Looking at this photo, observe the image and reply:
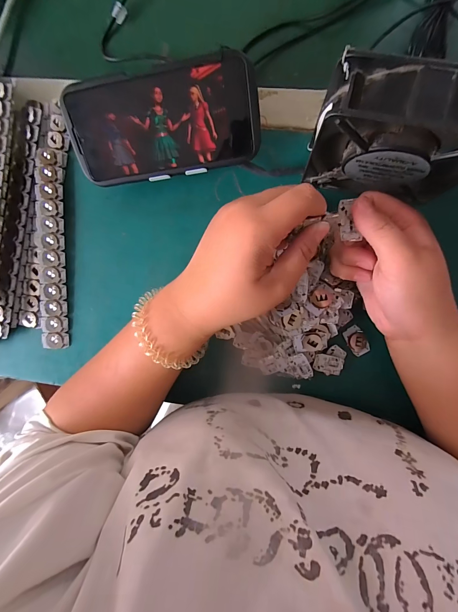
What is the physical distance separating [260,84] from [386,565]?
1.301 ft

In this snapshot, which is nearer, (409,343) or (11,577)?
(11,577)

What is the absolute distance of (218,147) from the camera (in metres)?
0.269

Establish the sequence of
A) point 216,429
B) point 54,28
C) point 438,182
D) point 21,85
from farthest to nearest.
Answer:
point 54,28
point 21,85
point 438,182
point 216,429

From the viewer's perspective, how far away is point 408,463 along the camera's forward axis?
198 millimetres

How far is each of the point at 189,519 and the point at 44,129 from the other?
0.396m

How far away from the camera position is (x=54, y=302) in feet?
1.038

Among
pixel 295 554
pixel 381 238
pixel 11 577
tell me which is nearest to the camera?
pixel 11 577

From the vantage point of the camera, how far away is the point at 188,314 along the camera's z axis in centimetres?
20.5

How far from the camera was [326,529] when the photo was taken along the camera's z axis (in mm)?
175

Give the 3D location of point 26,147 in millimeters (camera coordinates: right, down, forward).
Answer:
(-219, -172, 309)

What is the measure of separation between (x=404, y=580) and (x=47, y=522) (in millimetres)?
187

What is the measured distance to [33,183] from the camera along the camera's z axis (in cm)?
31.5

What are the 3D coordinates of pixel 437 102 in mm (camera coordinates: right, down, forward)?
(124, -121, 169)

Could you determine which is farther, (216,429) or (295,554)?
(216,429)

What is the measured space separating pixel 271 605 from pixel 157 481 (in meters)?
0.084

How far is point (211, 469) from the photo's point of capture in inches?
7.30

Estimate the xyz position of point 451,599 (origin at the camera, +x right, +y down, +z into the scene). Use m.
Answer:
(0.106, 0.140, 0.136)

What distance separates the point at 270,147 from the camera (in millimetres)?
294

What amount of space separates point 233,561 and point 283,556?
27mm

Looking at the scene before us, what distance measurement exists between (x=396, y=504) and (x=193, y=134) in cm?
32.4

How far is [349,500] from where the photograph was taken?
0.607 feet

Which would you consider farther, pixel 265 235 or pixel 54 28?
pixel 54 28
